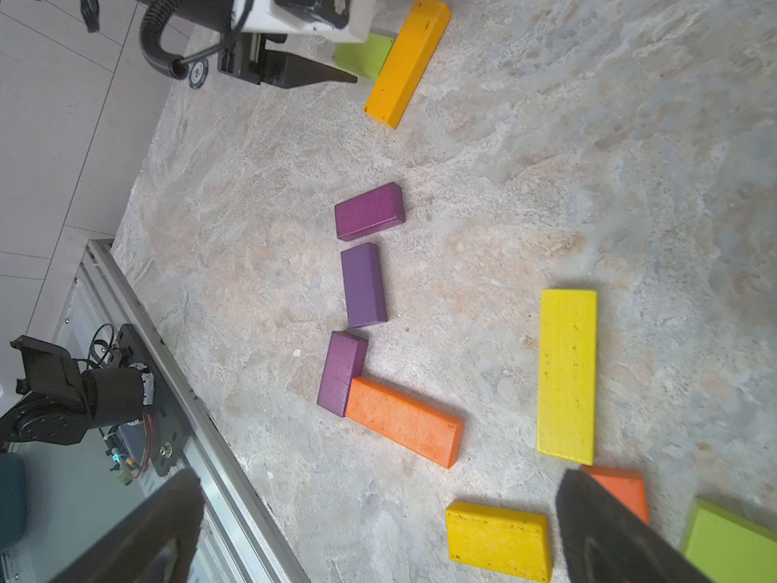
<question>What's the sideways correction so the jaws line up with the long yellow block located at <566, 306>?</question>
<answer>right 4.3 inches</answer>
<question>How far to the left or right of where the gripper is pointing is the long orange block located at <403, 418>?</question>
<answer>right 0.6 inches</answer>
<question>Euclidean distance, fingertips → the purple block located at <374, 211>?</question>
<answer>about 9.0 inches</answer>
<question>how far ahead along the gripper direction is the long yellow block located at <566, 306></question>
<answer>about 4.9 inches</answer>
